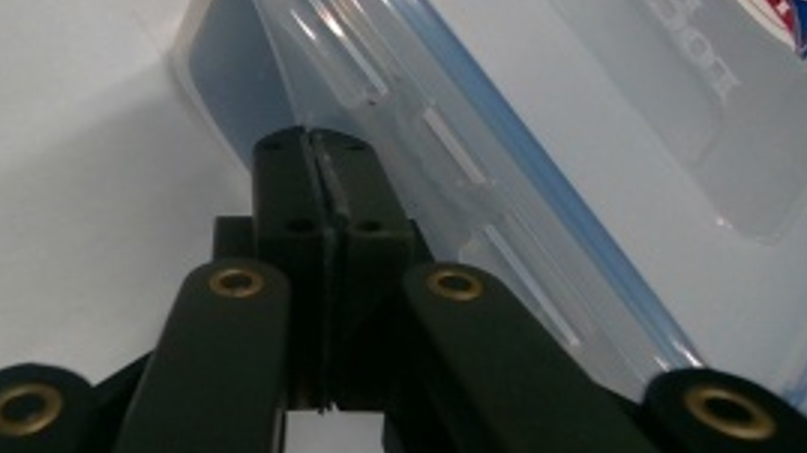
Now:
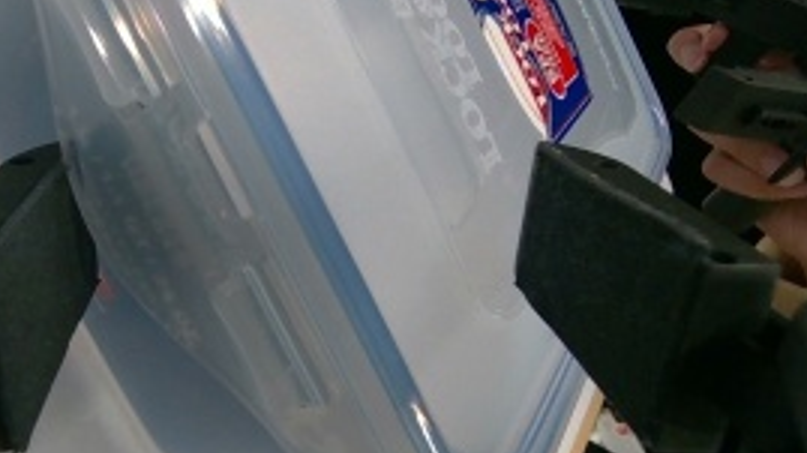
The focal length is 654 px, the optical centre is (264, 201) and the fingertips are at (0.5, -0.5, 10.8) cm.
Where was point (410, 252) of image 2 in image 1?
[648, 194]
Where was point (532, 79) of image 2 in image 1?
out of view
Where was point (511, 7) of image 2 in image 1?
out of view
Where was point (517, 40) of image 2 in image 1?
out of view
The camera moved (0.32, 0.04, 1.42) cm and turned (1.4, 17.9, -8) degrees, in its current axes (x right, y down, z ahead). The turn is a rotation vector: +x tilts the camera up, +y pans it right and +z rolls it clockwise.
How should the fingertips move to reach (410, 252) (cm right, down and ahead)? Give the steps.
Match in image 1: (648, 194)
Lens distortion: small
With the camera's turn undone = (648, 194) rotated by (-1.4, -17.9, 8) degrees = (407, 244)
Disparity in y = 244 - 252 = -8 px, too small to triangulate
Depth: about 10.7 cm
Right of the camera = (x - centre x) * depth / focal length = (410 - 264) * 10.7 / 654 = 2.4 cm
Down from the camera = (y - centre y) * depth / focal length = (252 - 201) * 10.7 / 654 = 0.8 cm
Offset = (right, down, depth) - fingertips = (2.4, 0.8, 10.7) - (0.5, -0.5, 10.8) = (1.9, 1.3, -0.1) cm
Would closing now pinch that exact spot? maybe
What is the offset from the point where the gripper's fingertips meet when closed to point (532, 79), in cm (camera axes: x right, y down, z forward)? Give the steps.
Match in image 1: out of view, so can't triangulate
Depth: about 13.9 cm
Right of the camera = (x - centre x) * depth / focal length = (532 - 264) * 13.9 / 654 = 5.7 cm
Down from the camera = (y - centre y) * depth / focal length = (79 - 201) * 13.9 / 654 = -2.6 cm
Offset = (right, down, depth) - fingertips = (5.7, -2.6, 13.9) - (0.5, -0.5, 10.8) = (5.2, -2.1, 3.1) cm
Would closing now pinch that exact spot? no
